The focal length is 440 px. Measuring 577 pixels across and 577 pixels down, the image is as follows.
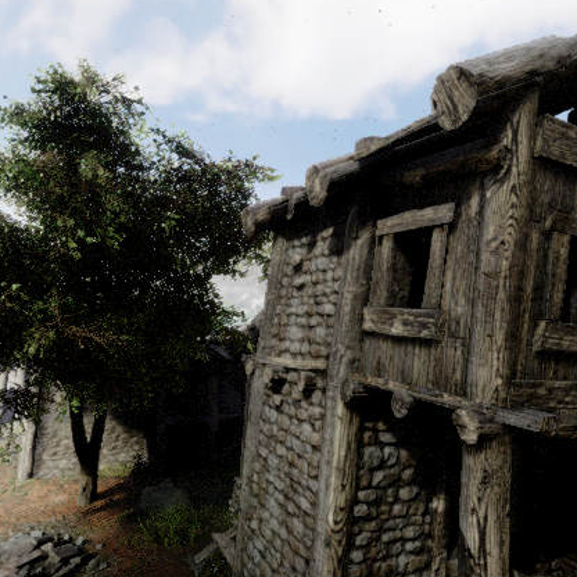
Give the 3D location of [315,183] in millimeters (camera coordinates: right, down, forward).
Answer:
(348, -1423, 6282)

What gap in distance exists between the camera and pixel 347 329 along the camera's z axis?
6.29 metres

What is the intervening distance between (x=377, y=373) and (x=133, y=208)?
713 cm

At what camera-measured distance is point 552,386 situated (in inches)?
184

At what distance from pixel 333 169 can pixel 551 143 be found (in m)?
2.29

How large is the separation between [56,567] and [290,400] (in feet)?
25.3

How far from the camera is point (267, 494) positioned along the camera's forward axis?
7.65 meters

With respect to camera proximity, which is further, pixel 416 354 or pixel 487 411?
pixel 416 354

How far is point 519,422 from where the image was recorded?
4146 millimetres

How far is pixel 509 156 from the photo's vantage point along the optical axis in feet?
15.3

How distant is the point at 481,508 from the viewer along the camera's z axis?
416 cm

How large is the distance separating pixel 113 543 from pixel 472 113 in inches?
505

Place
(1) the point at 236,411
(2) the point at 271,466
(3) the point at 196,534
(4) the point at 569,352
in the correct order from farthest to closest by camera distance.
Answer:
(1) the point at 236,411 → (3) the point at 196,534 → (2) the point at 271,466 → (4) the point at 569,352

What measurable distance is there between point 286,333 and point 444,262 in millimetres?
3566

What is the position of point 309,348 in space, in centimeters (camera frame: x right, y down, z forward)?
(33, 101, 722)

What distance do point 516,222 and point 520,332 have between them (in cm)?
109

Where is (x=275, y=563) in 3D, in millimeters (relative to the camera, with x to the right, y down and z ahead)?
(-229, 4518, 6992)

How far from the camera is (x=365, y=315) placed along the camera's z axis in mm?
6172

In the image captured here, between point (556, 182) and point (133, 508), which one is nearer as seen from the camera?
point (556, 182)

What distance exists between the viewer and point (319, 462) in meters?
6.31

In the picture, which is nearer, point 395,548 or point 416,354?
point 416,354

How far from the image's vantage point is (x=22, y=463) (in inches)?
680

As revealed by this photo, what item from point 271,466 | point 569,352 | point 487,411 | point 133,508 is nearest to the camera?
point 487,411
